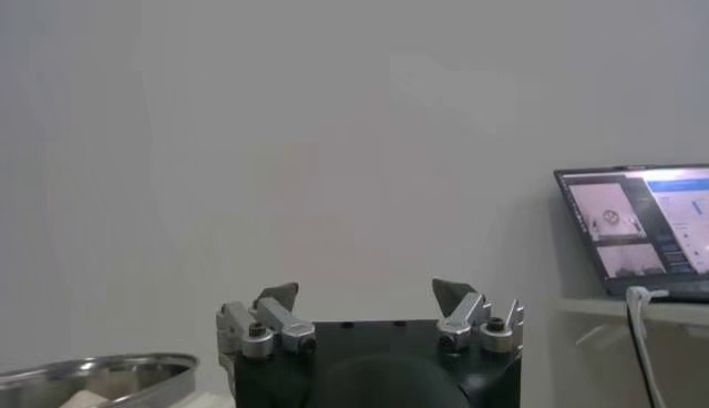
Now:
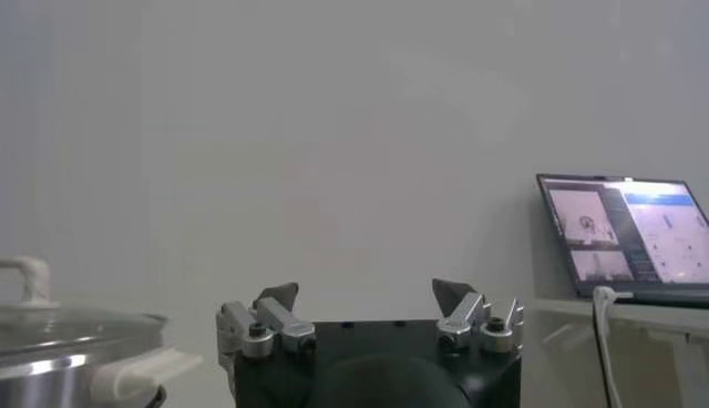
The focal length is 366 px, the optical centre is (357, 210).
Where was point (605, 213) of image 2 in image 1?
[629, 205]
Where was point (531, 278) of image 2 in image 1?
[557, 278]
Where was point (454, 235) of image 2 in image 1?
[475, 240]
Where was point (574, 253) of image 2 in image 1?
[600, 249]
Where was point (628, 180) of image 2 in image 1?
[651, 167]
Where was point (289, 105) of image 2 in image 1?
[298, 125]
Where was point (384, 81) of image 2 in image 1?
[391, 90]
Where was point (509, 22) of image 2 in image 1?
[512, 17]
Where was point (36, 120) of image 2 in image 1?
[55, 163]
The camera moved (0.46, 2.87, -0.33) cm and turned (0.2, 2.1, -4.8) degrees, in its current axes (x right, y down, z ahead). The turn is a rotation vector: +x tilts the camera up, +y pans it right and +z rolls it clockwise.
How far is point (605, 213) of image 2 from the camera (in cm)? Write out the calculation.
Same point in image 1: (629, 205)
Lens distortion: small
With the camera's turn undone = (629, 205) rotated by (-0.2, -2.1, 4.8) degrees = (608, 228)
Disparity in y = 228 − 213 = 15 px
Pixels from centre = 228 − 210 = 18 px
Depth = (focal length × move down − pixels from centre × move ahead) / disparity = (366 × 2.87 − 18 × (-0.33)) / 15 = (1050.42 − (-5.94)) / 15 = 1056.36 / 15 = 70.4 cm
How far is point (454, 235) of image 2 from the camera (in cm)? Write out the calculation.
Same point in image 1: (475, 240)
Lens distortion: small
With the camera's turn undone = (475, 240) rotated by (-0.2, -2.1, 4.8) degrees = (457, 250)
Disparity in y = 250 − 235 = 15 px
Pixels from centre = 250 − 210 = 40 px
Depth = (focal length × move down − pixels from centre × move ahead) / disparity = (366 × 2.87 − 40 × (-0.33)) / 15 = (1050.42 − (-13.2)) / 15 = 1063.62 / 15 = 70.9 cm
